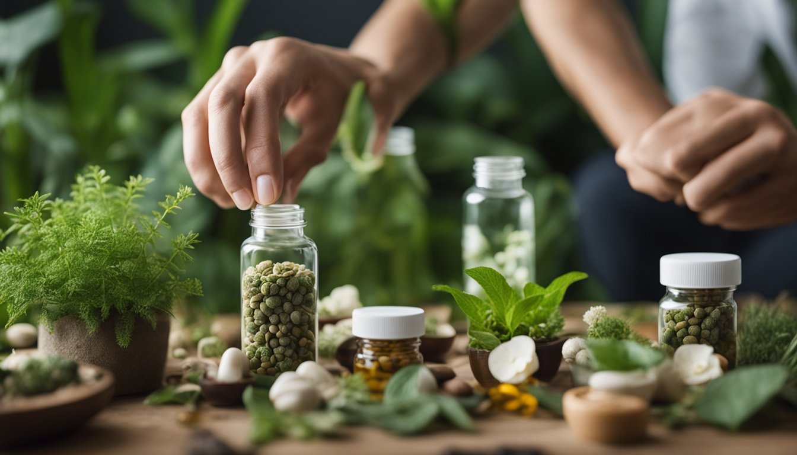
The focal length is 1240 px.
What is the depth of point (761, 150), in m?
0.847
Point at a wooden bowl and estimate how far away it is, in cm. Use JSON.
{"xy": [542, 353], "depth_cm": 75.6}
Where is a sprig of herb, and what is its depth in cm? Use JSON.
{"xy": [512, 308], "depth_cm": 76.2}
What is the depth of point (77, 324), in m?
0.748
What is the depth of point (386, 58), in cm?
100.9
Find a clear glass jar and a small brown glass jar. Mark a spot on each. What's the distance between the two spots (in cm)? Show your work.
Clear glass jar: pixel (279, 290), depth ≈ 76.2 cm
Small brown glass jar: pixel (386, 343), depth ≈ 73.2 cm
Gap across the image ≈ 7.3 cm
Depth gap = 76.2 − 73.2 = 3.0 cm
Straight-line distance = √(gap across the image² + depth gap²) = √(7.3² + 3.0²) = 7.9 cm
